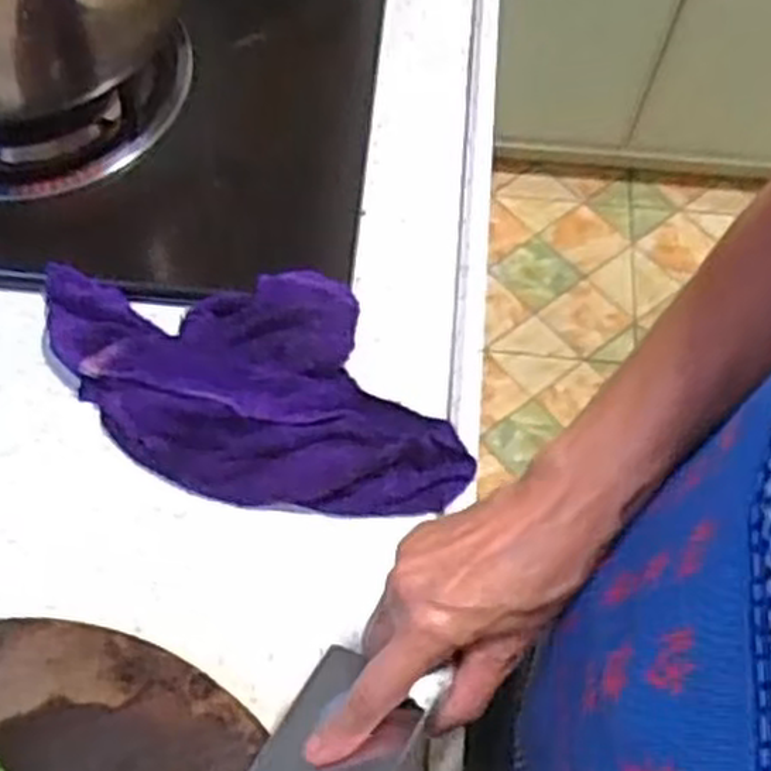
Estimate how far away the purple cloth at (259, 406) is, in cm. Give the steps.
Endpoints: (47, 271), (474, 475)
True span ≈ 28.1 cm
Span in the image = √((474 - 47)² + (475 - 271)²) = 473 px
Focal length ≈ 1010 px
Distance from the camera = focal length · true span / span in the image = 1010 · 28.1 / 473 = 60.0 cm
